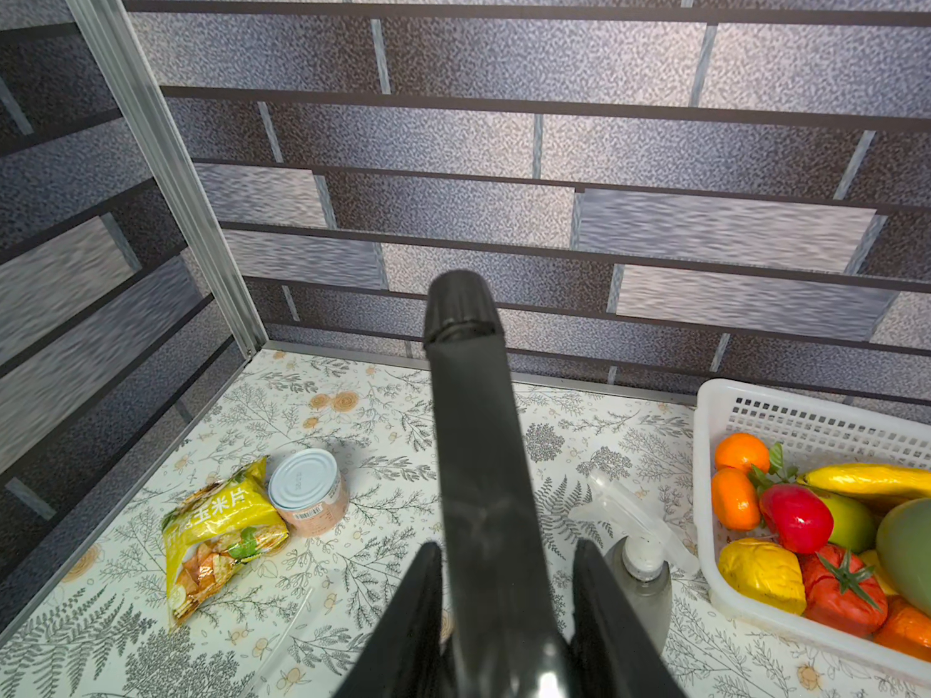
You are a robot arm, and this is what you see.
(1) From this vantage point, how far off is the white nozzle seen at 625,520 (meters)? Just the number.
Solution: 0.314
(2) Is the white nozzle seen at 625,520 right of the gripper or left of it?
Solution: right
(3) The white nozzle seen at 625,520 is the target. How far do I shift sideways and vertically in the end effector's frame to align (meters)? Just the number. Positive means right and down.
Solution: [0.090, 0.173]
